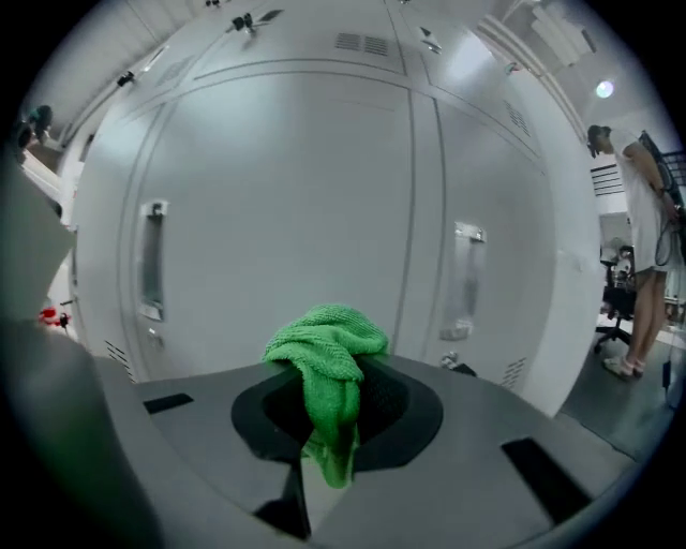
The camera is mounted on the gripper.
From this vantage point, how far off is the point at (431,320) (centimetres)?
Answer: 12.3 centimetres.
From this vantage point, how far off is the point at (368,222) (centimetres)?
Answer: 11.3 centimetres.
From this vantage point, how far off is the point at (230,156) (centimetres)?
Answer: 9.8 centimetres.
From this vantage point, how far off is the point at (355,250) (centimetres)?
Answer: 11.3 centimetres.
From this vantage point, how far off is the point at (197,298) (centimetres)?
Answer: 10.3 centimetres.
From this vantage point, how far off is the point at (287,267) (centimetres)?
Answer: 10.9 centimetres.
